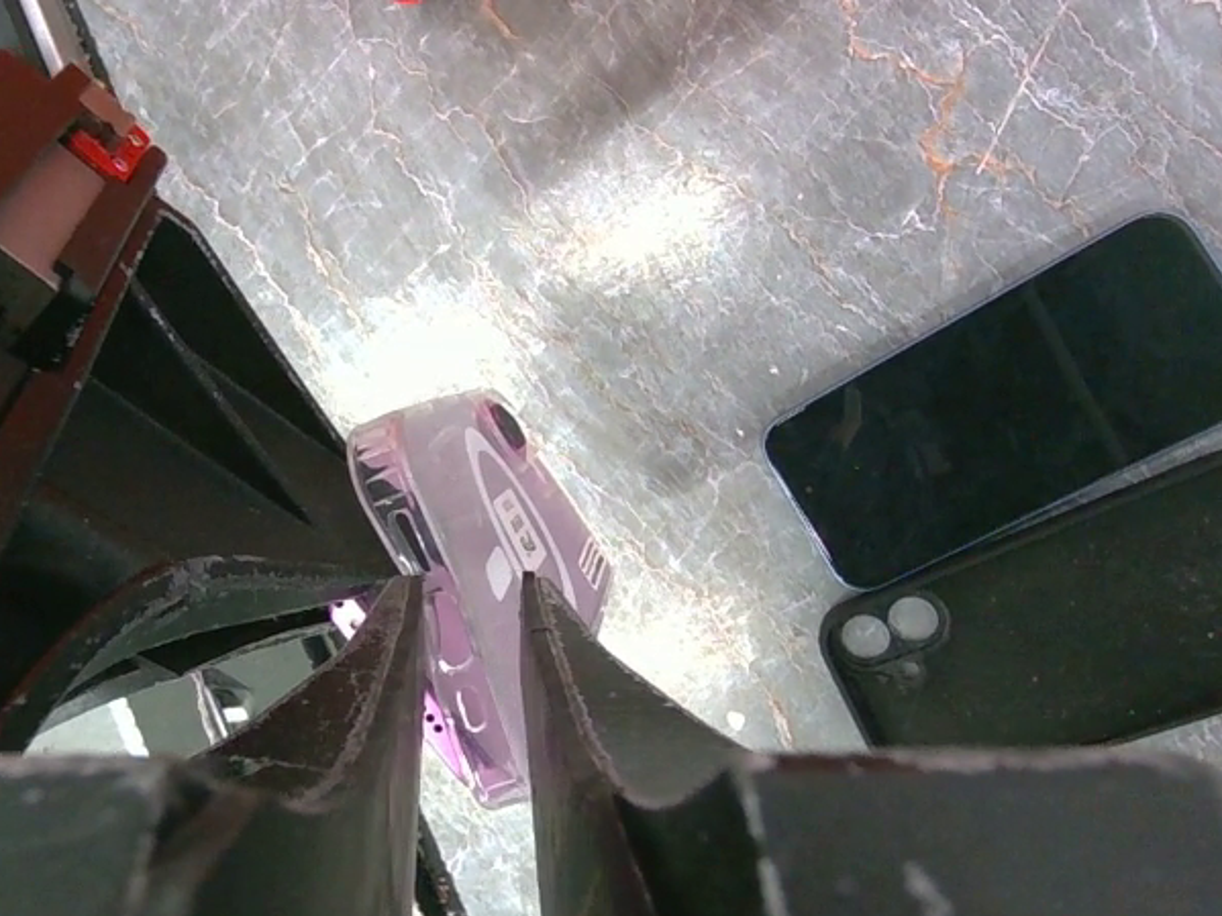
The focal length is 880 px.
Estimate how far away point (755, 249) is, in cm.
32.6
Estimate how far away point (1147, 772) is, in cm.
3.5
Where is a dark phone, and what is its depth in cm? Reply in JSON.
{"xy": [1112, 355], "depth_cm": 28.3}
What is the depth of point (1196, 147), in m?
0.28
